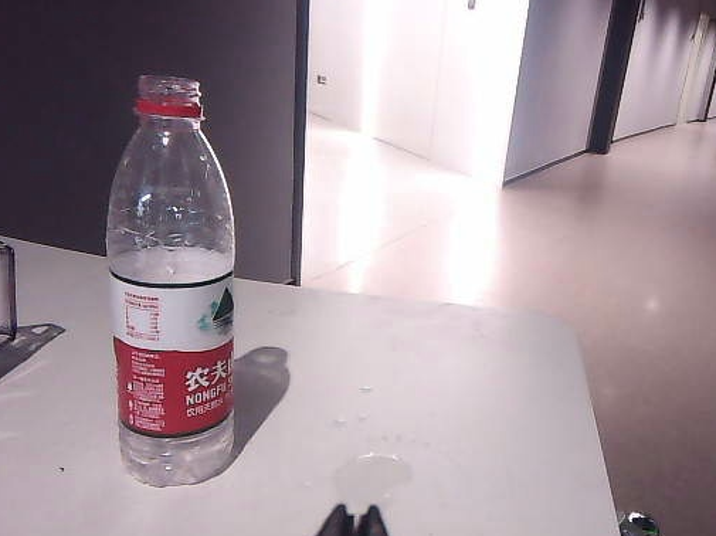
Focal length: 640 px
The bottle at 170,244 — depth, in millimetres? Digits only.
Answer: 330
Please tell me how long the bottle at 170,244 is. Report lengths in millimetres. Digits only.
Answer: 230
